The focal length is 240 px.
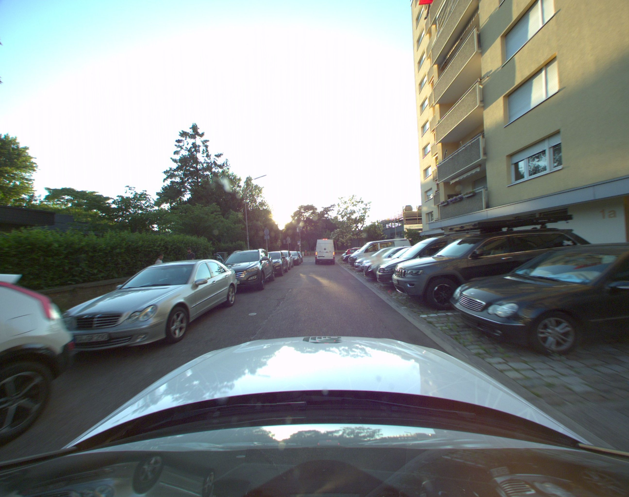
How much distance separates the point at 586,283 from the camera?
11.0 ft

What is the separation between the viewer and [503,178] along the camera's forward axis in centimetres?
1115

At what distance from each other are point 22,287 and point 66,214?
50.7 metres

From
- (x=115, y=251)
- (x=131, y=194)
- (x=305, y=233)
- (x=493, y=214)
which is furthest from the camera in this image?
(x=305, y=233)

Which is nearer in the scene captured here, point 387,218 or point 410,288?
point 410,288

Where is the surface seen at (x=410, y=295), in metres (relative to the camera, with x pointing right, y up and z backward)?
(2.47, -1.29, -6.36)

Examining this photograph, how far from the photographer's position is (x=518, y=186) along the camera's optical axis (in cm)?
1039

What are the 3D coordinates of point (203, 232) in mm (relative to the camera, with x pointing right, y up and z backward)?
(-10744, 1371, -21959)

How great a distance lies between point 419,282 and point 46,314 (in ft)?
20.4

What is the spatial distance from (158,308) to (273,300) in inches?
144

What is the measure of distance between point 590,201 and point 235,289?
11.9m

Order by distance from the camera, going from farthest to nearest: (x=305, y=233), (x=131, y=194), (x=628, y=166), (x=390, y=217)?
1. (x=305, y=233)
2. (x=390, y=217)
3. (x=131, y=194)
4. (x=628, y=166)

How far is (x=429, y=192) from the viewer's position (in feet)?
96.7

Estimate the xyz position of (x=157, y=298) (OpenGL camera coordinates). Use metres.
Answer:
(-2.79, -0.87, -4.07)

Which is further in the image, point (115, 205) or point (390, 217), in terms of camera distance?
point (390, 217)

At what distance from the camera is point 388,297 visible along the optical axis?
24.2 feet

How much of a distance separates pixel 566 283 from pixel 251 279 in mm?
8320

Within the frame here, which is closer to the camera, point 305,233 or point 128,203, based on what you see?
point 128,203

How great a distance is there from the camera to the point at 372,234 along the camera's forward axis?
199 ft

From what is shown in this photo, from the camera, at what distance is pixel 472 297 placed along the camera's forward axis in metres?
3.99

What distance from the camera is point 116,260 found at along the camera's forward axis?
9.05 meters

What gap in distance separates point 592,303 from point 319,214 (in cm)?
6872

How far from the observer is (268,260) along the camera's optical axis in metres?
11.5
